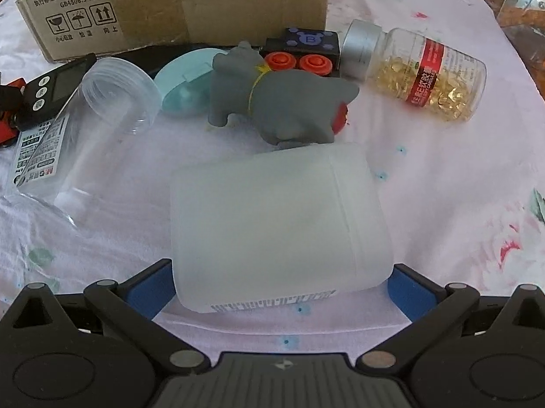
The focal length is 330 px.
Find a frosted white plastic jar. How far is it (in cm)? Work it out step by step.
Location: (277, 226)
Edge pixels: (171, 247), (381, 209)
Size in the image = √((381 − 171)² + (247 − 209)²) = 213 px
Actual size ≈ 8.4 cm
Distance = focal length × actual size ÷ size in the image = 330 × 8.4 ÷ 213 = 13.0 cm
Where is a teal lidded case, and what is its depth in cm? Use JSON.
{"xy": [186, 82], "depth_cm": 18.1}
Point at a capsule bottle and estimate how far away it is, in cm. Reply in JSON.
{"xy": [421, 69], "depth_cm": 17.2}
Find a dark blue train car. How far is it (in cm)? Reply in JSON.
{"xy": [303, 50], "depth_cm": 18.7}
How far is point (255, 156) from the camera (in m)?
0.139
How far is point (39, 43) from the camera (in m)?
0.203
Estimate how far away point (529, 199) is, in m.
0.170
